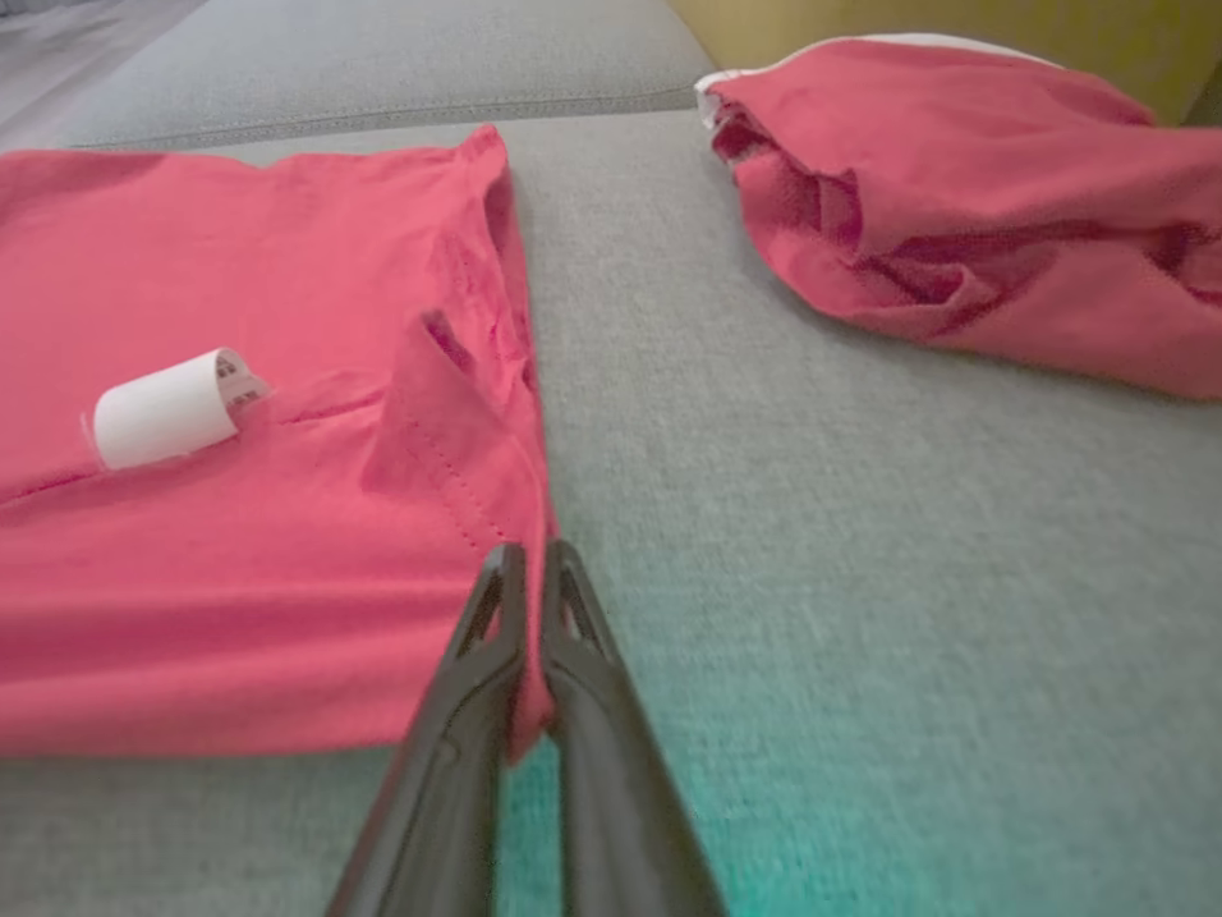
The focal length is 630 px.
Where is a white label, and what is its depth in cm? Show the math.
Pixel: (166, 409)
Edge pixels: (164, 368), (195, 452)
Size in pixels = √((195 − 164)² + (452 − 368)²) = 90 px
Actual size ≈ 1.8 cm
Distance from the camera = focal length × actual size / size in pixels = 630 × 1.8 / 90 = 12.6 cm
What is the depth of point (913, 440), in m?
0.145
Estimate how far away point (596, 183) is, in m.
0.234
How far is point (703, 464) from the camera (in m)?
0.141
